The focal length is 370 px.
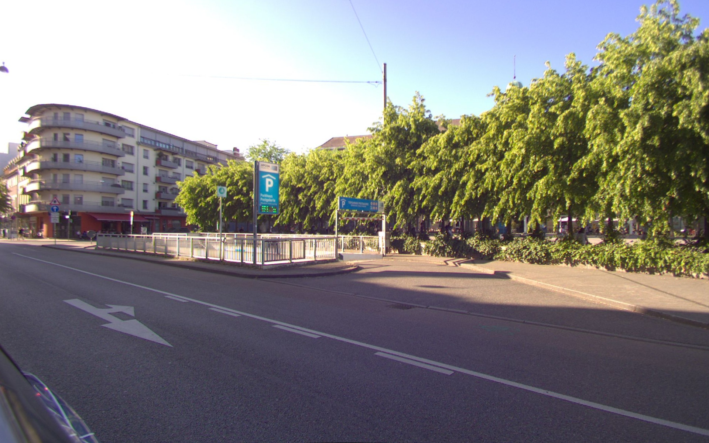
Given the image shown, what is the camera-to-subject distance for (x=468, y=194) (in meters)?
15.8

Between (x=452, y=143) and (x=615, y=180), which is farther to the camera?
(x=452, y=143)

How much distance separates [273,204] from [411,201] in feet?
26.6

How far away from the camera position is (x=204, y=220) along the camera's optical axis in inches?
1392

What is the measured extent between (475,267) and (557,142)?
16.4ft

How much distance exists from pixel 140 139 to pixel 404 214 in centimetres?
5735

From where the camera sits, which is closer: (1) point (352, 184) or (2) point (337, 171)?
(1) point (352, 184)

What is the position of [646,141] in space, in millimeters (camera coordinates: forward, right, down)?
(10642, 8590, -2223)

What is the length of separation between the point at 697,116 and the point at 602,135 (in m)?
2.08

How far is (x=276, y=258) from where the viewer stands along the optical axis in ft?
45.5

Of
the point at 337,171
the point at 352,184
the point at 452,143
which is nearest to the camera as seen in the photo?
the point at 452,143

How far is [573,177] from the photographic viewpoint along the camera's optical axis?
1243cm

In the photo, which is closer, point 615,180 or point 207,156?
point 615,180

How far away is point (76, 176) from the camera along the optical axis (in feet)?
171

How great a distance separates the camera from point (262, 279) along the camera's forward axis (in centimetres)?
1189

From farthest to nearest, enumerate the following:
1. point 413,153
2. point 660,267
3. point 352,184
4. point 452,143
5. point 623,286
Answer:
point 352,184 > point 413,153 > point 452,143 > point 660,267 > point 623,286

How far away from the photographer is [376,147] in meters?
22.5

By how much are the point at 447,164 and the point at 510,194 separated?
137 inches

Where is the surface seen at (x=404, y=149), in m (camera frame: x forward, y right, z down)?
(20.00, 3.02, -3.73)

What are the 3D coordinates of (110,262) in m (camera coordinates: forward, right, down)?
(17.64, -11.43, 1.96)

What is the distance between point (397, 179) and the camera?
19.8 metres

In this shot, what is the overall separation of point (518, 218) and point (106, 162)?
59303 millimetres

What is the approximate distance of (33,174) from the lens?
5457cm
